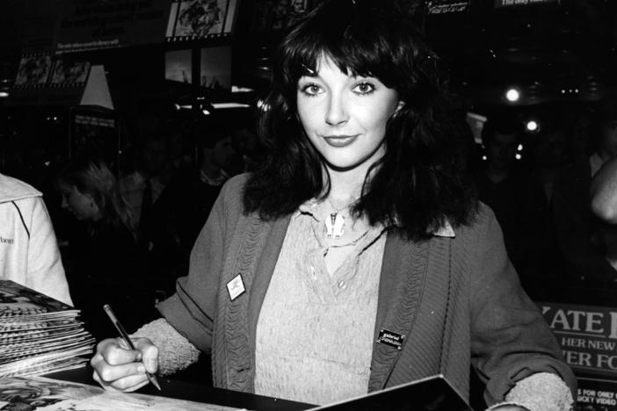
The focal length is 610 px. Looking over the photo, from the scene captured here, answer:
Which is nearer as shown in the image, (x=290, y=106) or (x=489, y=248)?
(x=489, y=248)

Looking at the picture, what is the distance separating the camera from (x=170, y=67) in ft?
24.5

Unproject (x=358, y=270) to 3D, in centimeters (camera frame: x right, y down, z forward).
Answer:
(11, 14, 135)

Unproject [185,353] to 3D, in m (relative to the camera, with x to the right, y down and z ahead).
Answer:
(-0.28, 0.34, 1.39)

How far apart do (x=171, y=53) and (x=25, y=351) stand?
21.8ft

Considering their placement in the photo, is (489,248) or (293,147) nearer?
(489,248)

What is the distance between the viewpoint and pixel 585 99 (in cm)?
741

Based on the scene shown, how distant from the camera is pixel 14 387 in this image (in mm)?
1001

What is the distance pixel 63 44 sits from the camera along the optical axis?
730 cm

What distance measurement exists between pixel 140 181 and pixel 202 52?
5.38 ft

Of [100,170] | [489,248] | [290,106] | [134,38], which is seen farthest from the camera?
[134,38]

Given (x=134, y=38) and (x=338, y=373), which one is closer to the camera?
(x=338, y=373)

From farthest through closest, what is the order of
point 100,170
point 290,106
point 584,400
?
point 100,170
point 584,400
point 290,106

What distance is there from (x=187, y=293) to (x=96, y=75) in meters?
4.82

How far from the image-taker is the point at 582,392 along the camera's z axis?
302 centimetres

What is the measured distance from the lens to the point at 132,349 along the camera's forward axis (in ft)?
3.60

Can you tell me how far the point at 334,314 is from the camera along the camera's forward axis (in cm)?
130

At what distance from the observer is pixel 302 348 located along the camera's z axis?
1.30m

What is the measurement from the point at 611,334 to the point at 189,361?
7.82 ft

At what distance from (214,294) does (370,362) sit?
15.8 inches

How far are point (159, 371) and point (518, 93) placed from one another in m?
7.80

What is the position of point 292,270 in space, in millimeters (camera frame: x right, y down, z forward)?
(-37, 149, 1390)

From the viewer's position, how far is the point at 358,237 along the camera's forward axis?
1402mm
